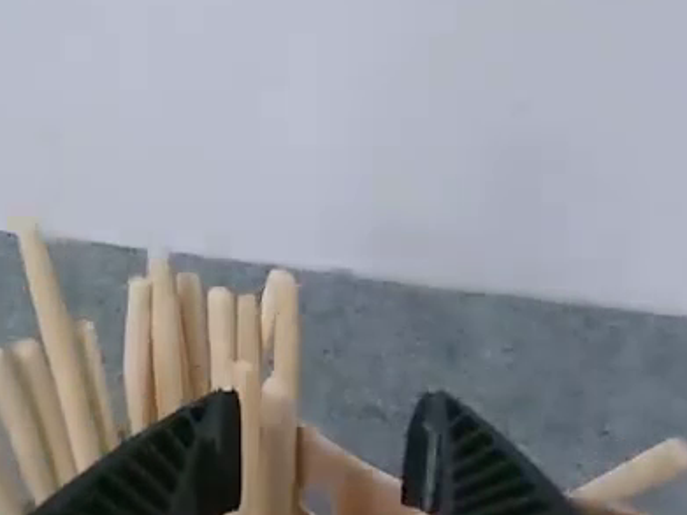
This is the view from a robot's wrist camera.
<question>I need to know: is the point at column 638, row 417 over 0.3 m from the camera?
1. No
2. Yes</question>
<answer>2</answer>
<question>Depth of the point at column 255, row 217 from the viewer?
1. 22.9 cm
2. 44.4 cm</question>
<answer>2</answer>
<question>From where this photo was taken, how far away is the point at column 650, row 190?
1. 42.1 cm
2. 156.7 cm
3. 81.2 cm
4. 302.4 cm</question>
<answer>1</answer>
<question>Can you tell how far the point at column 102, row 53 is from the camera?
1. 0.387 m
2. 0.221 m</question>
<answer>1</answer>
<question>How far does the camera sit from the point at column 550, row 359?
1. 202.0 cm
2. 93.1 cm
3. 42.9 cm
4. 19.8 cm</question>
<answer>3</answer>
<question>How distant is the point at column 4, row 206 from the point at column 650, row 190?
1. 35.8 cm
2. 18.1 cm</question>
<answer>1</answer>
